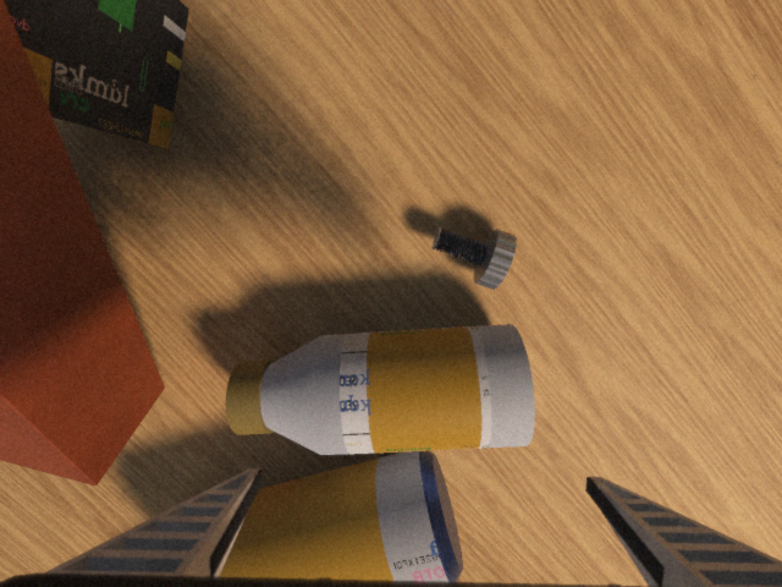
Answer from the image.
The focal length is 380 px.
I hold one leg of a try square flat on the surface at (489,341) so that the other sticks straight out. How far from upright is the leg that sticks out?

67°

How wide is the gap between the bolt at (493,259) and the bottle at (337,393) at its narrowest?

0.6 inches

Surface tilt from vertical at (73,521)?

90°

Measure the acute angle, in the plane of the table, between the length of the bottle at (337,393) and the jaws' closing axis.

6°

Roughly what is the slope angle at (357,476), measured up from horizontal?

89°

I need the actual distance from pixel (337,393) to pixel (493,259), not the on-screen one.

3.0 inches

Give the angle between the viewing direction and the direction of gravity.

12°

